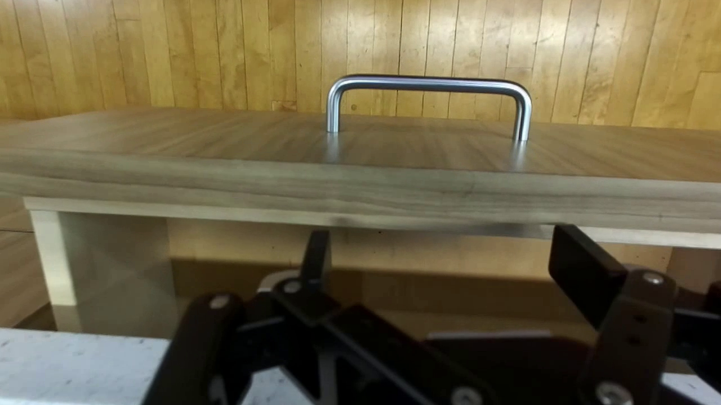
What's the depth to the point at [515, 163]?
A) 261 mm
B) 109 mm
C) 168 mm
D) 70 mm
C) 168 mm
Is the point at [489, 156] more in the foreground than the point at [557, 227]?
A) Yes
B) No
B) No
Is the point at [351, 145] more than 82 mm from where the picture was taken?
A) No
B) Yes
B) Yes
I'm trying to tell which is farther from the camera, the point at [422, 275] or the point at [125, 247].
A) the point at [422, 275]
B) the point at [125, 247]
A) the point at [422, 275]
